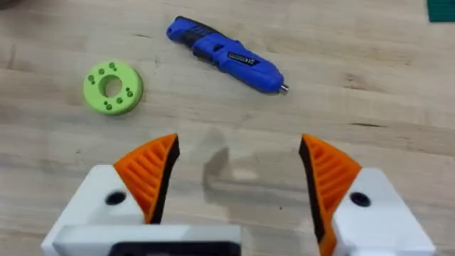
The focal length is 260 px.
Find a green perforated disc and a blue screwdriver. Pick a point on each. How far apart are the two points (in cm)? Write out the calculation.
Green perforated disc: pixel (109, 70), depth ~ 42.0 cm
Blue screwdriver: pixel (214, 47), depth ~ 40.6 cm
Difference in the image plane ~ 17.3 cm
Depth difference = 42.0 - 40.6 = 1.4 cm
Straight-line distance = sqrt(difference in the image plane**2 + depth difference**2) = sqrt(17.3**2 + 1.4**2) = 17.4 cm
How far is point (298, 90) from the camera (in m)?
0.436
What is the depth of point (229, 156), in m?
0.420
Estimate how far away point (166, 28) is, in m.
0.453
